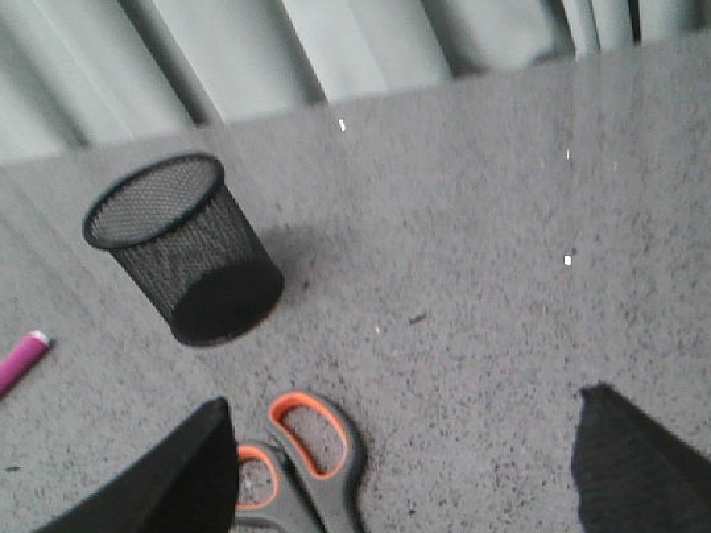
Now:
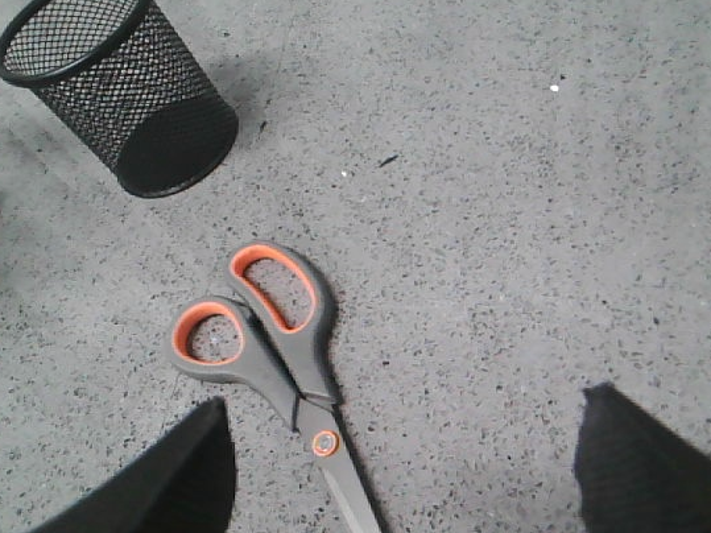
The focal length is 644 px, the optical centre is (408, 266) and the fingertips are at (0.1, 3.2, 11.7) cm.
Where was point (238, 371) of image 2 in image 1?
[269, 515]
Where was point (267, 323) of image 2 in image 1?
[300, 469]
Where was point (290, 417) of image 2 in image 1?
out of view
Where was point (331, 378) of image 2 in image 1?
[359, 525]
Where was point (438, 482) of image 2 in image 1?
out of view
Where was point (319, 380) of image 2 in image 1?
[348, 526]
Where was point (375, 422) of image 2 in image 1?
out of view
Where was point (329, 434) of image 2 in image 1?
out of view
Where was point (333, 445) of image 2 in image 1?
out of view
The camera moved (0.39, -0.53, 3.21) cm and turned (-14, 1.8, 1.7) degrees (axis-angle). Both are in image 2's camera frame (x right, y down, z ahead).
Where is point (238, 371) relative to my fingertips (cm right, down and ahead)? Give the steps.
Same point in image 1: (269, 515)
Lens distortion: small
With the camera's turn undone = (269, 515) rotated by (14, -1.8, -1.7) degrees = (262, 352)
Disparity in x = 262 − 238 = 24 px
Pixels from centre = 262 − 408 = -146 px
Depth = (focal length × move right − pixels from centre × move ahead) ÷ disparity = (644 × 0.39 − (-146) × 3.21) ÷ 24 = (251.16 − (-468.66)) ÷ 24 = 719.82 ÷ 24 = 30.0 cm
Right of the camera = (x − centre x) × depth ÷ focal length = (238 − 408) × 30.0 ÷ 644 = -7.9 cm
Down from the camera = (y − centre y) × depth ÷ focal length = (371 − 266) × 30.0 ÷ 644 = 4.9 cm
From the fingertips = (right, down, depth) − fingertips = (-7.9, 4.9, 30.0) − (0.1, 3.2, 11.7) = (-8.0, 1.7, 18.3) cm
Is that point where the fingertips would close? no
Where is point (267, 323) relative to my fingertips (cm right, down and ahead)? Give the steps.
Same point in image 1: (300, 469)
Lens distortion: small
With the camera's turn undone = (300, 469) rotated by (14, -1.8, -1.7) degrees = (288, 309)
Disparity in x = 288 − 267 = 21 px
Pixels from centre = 288 − 408 = -120 px
Depth = (focal length × move right − pixels from centre × move ahead) ÷ disparity = (644 × 0.39 − (-120) × 3.21) ÷ 21 = (251.16 − (-385.2)) ÷ 21 = 636.36 ÷ 21 = 30.3 cm
Right of the camera = (x − centre x) × depth ÷ focal length = (267 − 408) × 30.3 ÷ 644 = -6.6 cm
Down from the camera = (y − centre y) × depth ÷ focal length = (323 − 266) × 30.3 ÷ 644 = 2.7 cm
From the fingertips = (right, down, depth) − fingertips = (-6.6, 2.7, 30.3) − (0.1, 3.2, 11.7) = (-6.7, -0.5, 18.6) cm
Is that point where the fingertips would close? no
